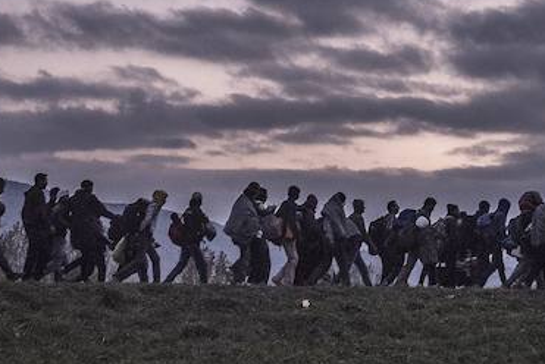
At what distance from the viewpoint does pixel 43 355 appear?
27.0m

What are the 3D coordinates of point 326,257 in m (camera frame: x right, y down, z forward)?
(1.41, 1.94, 35.49)

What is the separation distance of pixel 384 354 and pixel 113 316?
5809mm

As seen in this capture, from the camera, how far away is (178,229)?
3422cm

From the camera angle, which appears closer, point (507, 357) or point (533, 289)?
point (507, 357)

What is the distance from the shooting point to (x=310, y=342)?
1136 inches

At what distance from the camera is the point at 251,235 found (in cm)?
3403

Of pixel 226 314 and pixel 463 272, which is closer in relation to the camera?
pixel 226 314

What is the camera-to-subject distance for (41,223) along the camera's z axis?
32971 mm

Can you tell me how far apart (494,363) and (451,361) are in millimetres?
868

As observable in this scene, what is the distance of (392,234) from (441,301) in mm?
5144

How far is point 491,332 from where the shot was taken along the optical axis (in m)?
29.7

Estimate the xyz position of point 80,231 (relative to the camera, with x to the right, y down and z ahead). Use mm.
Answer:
(-4614, 1170, 33322)

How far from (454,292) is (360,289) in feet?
7.40

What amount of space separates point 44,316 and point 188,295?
3.58m

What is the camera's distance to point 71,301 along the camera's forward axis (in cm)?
3003

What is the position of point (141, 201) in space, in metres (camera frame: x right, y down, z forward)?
(-3.18, 0.48, 33.75)

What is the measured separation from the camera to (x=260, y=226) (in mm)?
34127

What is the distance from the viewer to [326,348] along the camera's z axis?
28478 mm

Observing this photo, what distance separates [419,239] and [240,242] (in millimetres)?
5259

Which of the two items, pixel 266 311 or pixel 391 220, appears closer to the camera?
pixel 266 311
